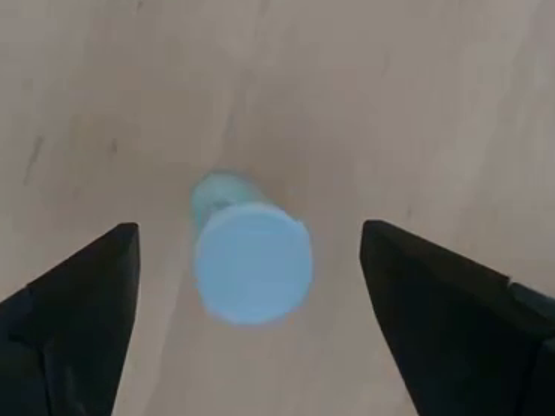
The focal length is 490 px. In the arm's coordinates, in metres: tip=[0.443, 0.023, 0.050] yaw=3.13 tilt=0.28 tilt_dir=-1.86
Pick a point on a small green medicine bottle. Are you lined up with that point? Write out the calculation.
Small green medicine bottle: pixel (249, 259)
Where the gripper would land: (261, 248)
Gap right in the picture ≈ -0.003 m
Gap up in the picture ≈ 0.000 m
Picture right, in the arm's axes = (cos(yaw), sin(yaw)) = (cos(3.13), sin(3.13)) = (-1.000, 0.012)
Picture up, in the arm's axes = (-sin(yaw), cos(yaw)) = (-0.012, -1.000)
Move = gap right × picture right + gap up × picture up = -0.003 × (-1.000, 0.012) + 0.000 × (-0.012, -1.000) = (0.003, 0.000) m
Goal = tip + move = (0.443, 0.023) + (0.003, 0.000) = (0.446, 0.023) m
Length of the move = √(0.003² + 0.000²) = 0.003 m
Lined up (within 0.02 m)? 0.003 < 0.02, so yes
